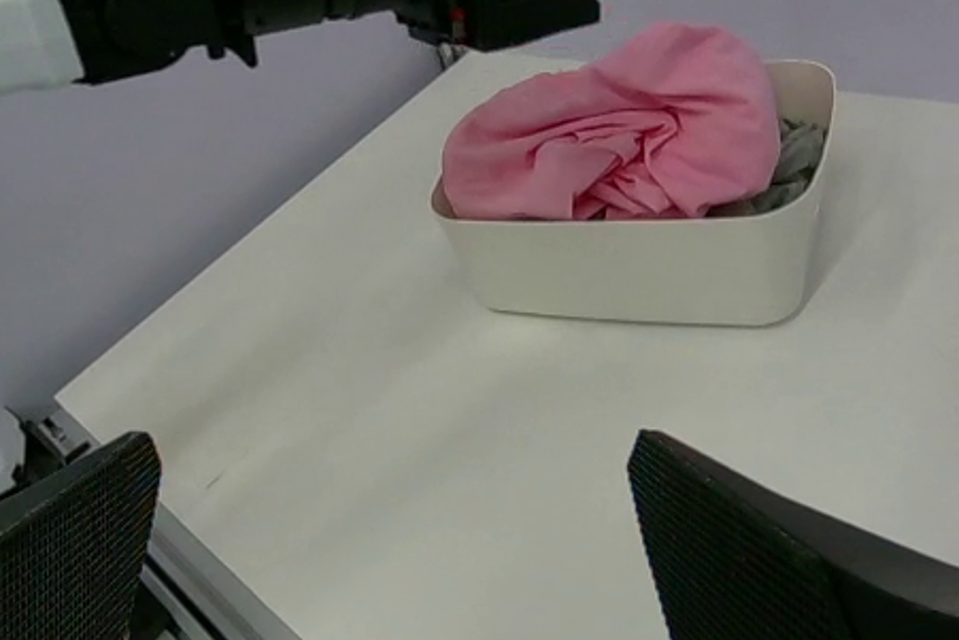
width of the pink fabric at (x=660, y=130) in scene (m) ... 0.116
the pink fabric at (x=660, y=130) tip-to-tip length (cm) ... 23.6
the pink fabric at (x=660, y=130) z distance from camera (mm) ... 597
